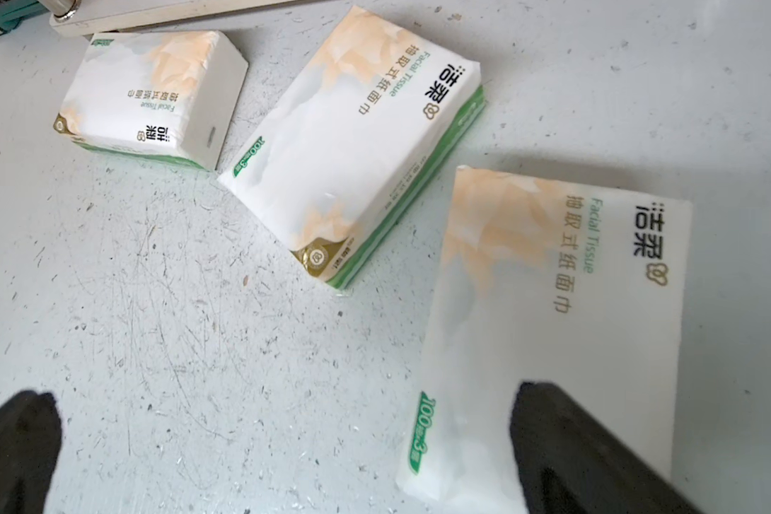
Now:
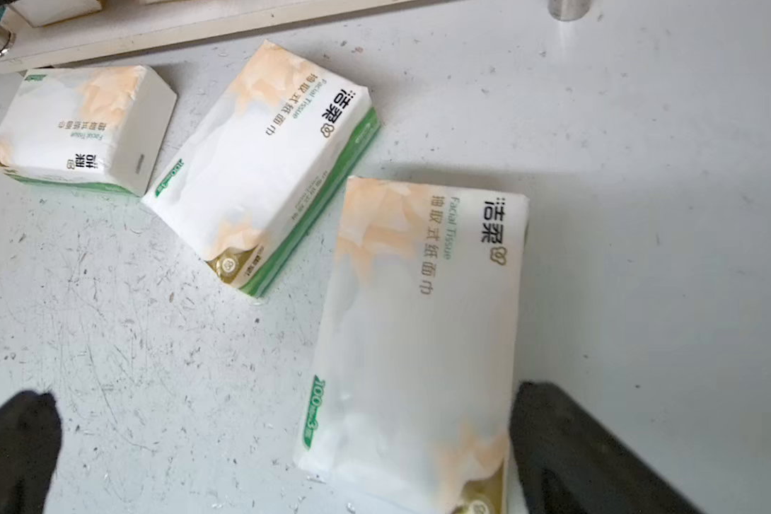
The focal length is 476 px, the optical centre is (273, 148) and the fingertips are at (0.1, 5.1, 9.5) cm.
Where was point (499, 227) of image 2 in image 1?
[656, 238]
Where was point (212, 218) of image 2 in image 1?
[298, 204]
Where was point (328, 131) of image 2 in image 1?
[432, 112]
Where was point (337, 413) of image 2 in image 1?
[450, 438]
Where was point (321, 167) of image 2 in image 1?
[421, 152]
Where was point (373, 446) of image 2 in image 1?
[496, 482]
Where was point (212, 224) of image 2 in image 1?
[298, 211]
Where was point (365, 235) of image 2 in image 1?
[482, 236]
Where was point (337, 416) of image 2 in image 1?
[450, 441]
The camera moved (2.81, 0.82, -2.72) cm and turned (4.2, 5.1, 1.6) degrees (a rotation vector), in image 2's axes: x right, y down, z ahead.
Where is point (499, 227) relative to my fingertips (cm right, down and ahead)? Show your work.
Same point in image 1: (656, 238)
Lens distortion: small
Without the rotation = (656, 238) rotated by (-4.2, -5.1, -1.6) degrees = (598, 258)
Disparity in x = 598 − 499 = 99 px
Pixels from centre = 598 − 273 = 325 px
Depth = (focal length × move right − pixels from centre × move ahead) / disparity = (476 × 2.81 − 325 × (-2.72)) / 99 = (1337.56 − (-884)) / 99 = 2221.56 / 99 = 22.4 cm
Right of the camera ≈ 10.6 cm
Down from the camera ≈ 3.5 cm
From the fingertips = (right, down, depth) − fingertips = (10.6, 3.5, 22.4) − (0.1, 5.1, 9.5) = (10.5, -1.6, 12.9) cm
Between the fingers? no
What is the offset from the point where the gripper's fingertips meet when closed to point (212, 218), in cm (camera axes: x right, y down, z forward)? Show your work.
Same point in image 1: (298, 204)
Lens distortion: small
Without the rotation = (298, 204) rotated by (-4.2, -5.1, -1.6) degrees = (258, 240)
Disparity in x = 258 − 212 = 46 px
Pixels from centre = 258 − 273 = -15 px
Depth = (focal length × move right − pixels from centre × move ahead) / disparity = (476 × 2.81 − (-15) × (-2.72)) / 46 = (1337.56 − 40.8) / 46 = 1296.76 / 46 = 28.2 cm
Right of the camera ≈ -3.6 cm
Down from the camera ≈ 3.9 cm
From the fingertips = (right, down, depth) − fingertips = (-3.6, 3.9, 28.2) − (0.1, 5.1, 9.5) = (-3.7, -1.2, 18.7) cm
Between the fingers? no
